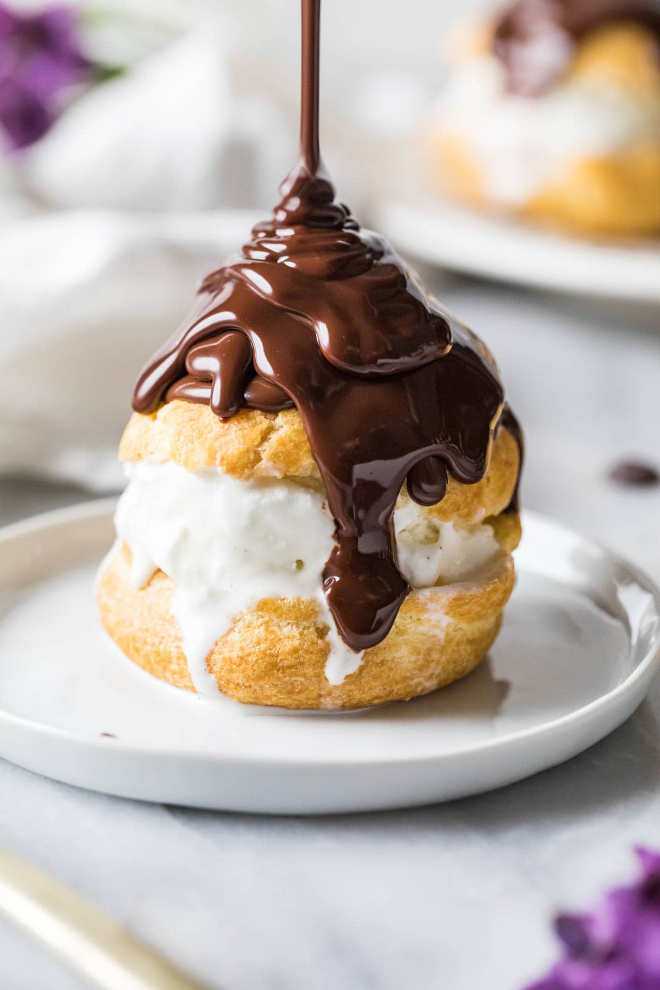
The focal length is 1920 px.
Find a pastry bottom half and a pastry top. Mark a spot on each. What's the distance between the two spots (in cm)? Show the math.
Pastry bottom half: pixel (300, 641), depth ≈ 32.6 cm
Pastry top: pixel (292, 454), depth ≈ 31.9 cm
Gap across the image ≈ 3.2 cm
Depth gap = 32.6 − 31.9 = 0.7 cm
Straight-line distance = √(gap across the image² + depth gap²) = √(3.2² + 0.7²) = 3.3 cm
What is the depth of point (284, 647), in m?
0.326
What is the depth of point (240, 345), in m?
0.322
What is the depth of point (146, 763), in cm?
29.9
